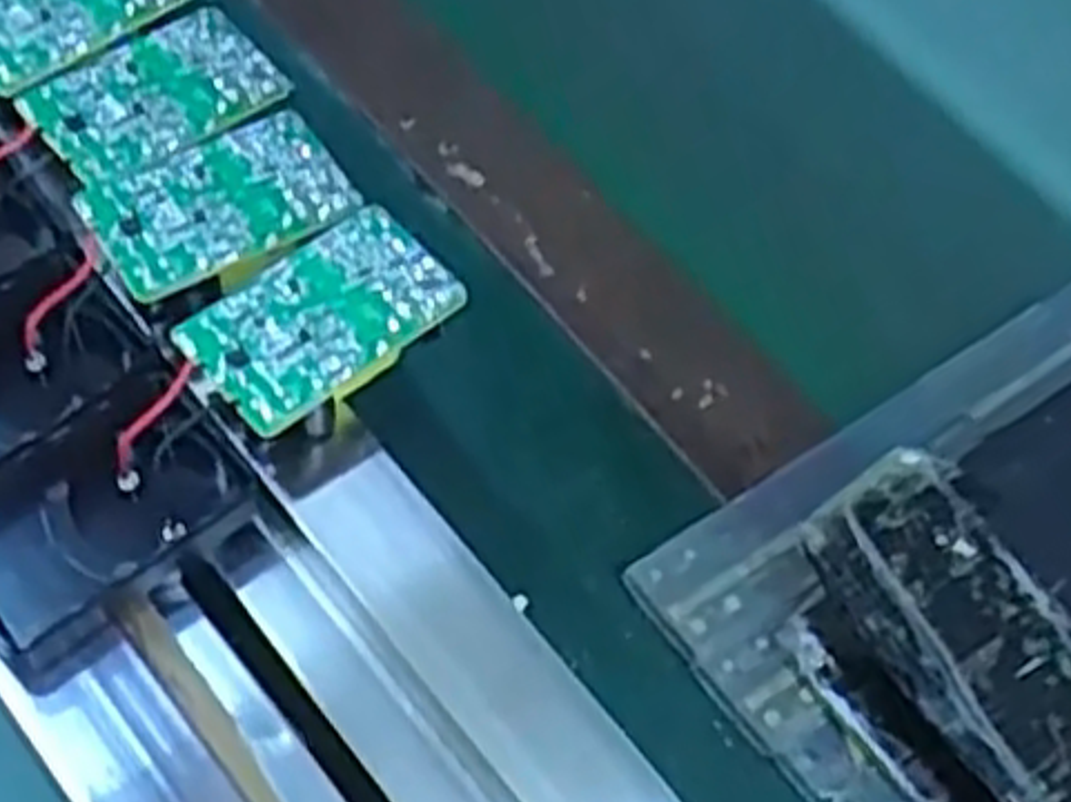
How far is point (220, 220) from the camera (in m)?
0.347
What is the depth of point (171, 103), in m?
0.363
